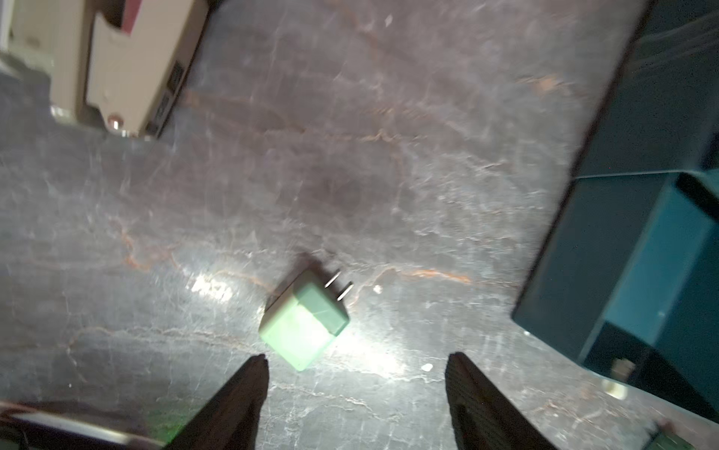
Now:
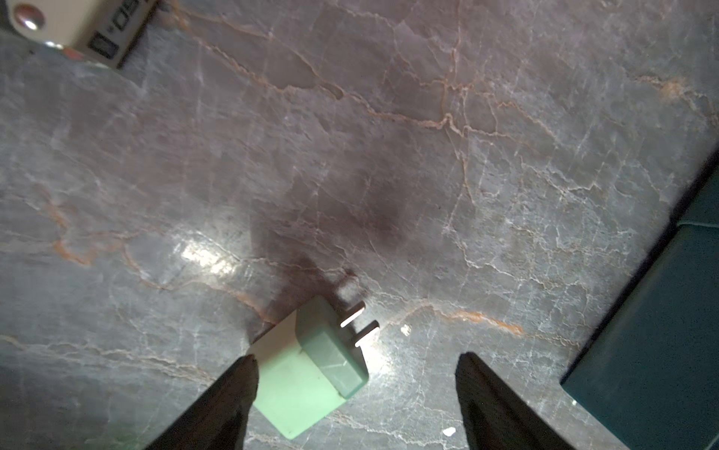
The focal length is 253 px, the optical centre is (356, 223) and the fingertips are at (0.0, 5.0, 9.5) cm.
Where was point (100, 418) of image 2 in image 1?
[165, 381]
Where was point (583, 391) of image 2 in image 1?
[531, 323]
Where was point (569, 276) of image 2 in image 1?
[498, 231]
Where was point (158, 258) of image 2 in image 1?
[194, 259]
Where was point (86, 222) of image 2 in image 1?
[145, 241]
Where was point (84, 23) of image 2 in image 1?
[144, 118]
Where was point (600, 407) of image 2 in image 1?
[548, 335]
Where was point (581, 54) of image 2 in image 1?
[470, 72]
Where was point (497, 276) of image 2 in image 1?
[441, 239]
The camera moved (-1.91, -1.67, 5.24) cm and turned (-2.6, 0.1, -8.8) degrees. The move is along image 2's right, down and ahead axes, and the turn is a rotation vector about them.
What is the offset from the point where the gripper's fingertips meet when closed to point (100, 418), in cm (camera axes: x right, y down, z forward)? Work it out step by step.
Match in image 1: (165, 381)
Lens distortion: small
Corrected for the turn = (165, 381) rotated by (2.6, -0.1, 8.8) degrees = (148, 336)
Parallax in y = 336 - 418 = -82 px
Pixels from centre = 336 - 223 = 113 px
Depth = (focal length · move down - pixels from centre · move ahead) / parallax = (253 · (-1.67) - 113 · 5.24) / (-82) = (-422.51 - 592.12) / (-82) = -1014.63 / (-82) = 12.4 cm
Right of the camera ≈ -12.6 cm
Down from the camera ≈ 9.0 cm
Offset = (right, down, depth) - fingertips = (-12.6, 9.0, 12.4) - (0.0, 5.0, 9.5) = (-12.6, 4.0, 2.9) cm
Between the fingers? no
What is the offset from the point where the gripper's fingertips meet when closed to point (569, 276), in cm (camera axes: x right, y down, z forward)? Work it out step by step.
Match in image 1: (498, 231)
Lens distortion: small
Corrected for the turn = (498, 231) rotated by (2.6, -0.1, 8.8) degrees = (495, 241)
Parallax in x = 495 - 569 = -74 px
Pixels from centre = 495 - 356 = 139 px
Depth = (focal length · move right - pixels from centre · move ahead) / parallax = (253 · (-1.91) - 139 · 5.24) / (-74) = (-483.23 - 728.36) / (-74) = -1211.59 / (-74) = 16.4 cm
Right of the camera ≈ 13.9 cm
Down from the camera ≈ 3.2 cm
Offset = (right, down, depth) - fingertips = (13.9, 3.2, 16.4) - (0.0, 5.0, 9.5) = (13.9, -1.8, 6.9) cm
Between the fingers? no
